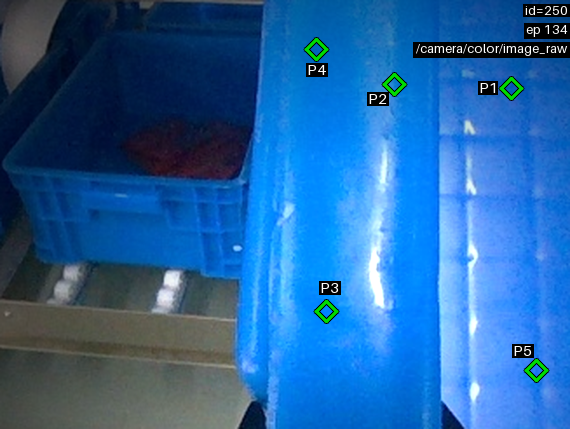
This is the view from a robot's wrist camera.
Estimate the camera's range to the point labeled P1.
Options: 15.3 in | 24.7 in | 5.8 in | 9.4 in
9.4 in
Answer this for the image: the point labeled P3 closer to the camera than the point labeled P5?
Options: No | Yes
Yes
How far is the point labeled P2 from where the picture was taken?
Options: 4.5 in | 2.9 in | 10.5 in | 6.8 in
2.9 in
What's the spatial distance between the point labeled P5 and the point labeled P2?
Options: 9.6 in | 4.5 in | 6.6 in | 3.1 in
6.6 in
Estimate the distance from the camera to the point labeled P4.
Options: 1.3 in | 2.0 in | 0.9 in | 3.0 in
3.0 in
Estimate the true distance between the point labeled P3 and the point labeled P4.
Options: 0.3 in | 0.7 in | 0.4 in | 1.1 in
1.1 in
